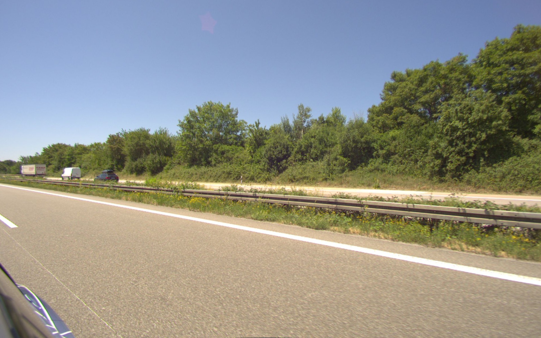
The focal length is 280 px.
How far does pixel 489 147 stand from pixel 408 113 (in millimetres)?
10701

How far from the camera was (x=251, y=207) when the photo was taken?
1044cm

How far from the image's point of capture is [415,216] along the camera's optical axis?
7183mm

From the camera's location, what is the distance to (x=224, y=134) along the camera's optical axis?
56.9 m

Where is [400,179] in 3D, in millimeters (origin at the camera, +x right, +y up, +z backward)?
(13169, -1113, -27518)

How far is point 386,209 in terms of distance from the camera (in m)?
7.25

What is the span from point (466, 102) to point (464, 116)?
127 cm

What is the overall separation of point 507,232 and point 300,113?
39508mm

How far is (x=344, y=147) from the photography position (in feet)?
105

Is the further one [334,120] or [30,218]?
[334,120]

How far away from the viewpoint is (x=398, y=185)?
27.2 metres

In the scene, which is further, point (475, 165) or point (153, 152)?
point (153, 152)

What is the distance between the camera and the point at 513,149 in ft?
78.8

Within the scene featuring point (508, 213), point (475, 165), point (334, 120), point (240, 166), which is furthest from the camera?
point (334, 120)

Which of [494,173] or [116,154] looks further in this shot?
[116,154]

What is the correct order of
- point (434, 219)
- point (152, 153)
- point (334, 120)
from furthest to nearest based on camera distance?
point (152, 153), point (334, 120), point (434, 219)

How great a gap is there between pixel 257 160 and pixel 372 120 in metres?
16.7

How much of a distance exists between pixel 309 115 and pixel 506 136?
2492cm

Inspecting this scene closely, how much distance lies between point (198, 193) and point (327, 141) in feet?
86.3

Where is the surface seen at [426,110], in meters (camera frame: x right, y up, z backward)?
(20.47, 7.14, -35.96)

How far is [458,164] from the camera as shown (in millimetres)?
24569

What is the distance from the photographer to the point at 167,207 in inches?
478

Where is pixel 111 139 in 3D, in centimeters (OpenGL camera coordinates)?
(-4014, 732, -7267)
